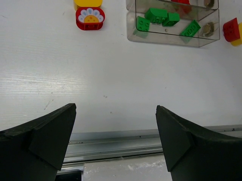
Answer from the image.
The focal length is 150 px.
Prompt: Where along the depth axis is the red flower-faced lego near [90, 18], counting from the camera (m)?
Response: 0.316 metres

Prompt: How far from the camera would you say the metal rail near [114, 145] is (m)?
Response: 0.360 metres

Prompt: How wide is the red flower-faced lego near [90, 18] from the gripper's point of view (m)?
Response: 0.061 metres

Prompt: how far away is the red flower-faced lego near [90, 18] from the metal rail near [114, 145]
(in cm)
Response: 29.7 centimetres

